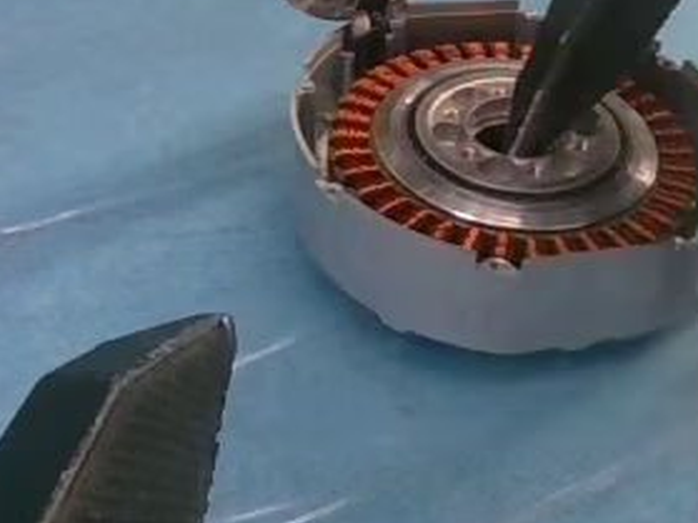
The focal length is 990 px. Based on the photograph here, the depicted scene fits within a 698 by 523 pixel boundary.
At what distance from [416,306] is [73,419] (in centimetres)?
11.0

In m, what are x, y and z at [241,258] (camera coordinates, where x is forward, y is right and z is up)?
(0.216, -0.023, 0.000)

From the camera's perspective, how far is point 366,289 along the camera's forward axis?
0.614ft

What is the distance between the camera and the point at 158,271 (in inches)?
8.35

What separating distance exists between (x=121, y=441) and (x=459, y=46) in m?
0.167

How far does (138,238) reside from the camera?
8.68 inches

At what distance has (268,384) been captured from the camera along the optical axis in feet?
0.620

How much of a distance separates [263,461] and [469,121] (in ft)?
0.262

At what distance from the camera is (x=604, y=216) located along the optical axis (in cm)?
18.3

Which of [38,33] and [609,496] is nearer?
[609,496]

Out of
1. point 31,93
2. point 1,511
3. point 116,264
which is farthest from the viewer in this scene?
point 31,93

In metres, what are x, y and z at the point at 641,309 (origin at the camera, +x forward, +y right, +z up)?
(0.181, 0.055, -0.009)

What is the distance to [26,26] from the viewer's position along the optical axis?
29.2cm

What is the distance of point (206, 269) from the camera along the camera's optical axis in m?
0.213

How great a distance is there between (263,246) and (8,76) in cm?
10.0

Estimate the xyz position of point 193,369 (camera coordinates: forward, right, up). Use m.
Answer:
(0.095, -0.014, -0.010)

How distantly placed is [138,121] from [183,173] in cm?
2.7

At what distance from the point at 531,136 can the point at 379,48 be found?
0.148ft

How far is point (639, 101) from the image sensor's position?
211mm

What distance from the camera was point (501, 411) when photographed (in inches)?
7.36

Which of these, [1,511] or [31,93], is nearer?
[1,511]

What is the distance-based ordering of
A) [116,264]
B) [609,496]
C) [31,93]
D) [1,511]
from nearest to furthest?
1. [1,511]
2. [609,496]
3. [116,264]
4. [31,93]

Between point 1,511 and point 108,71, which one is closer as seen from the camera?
point 1,511
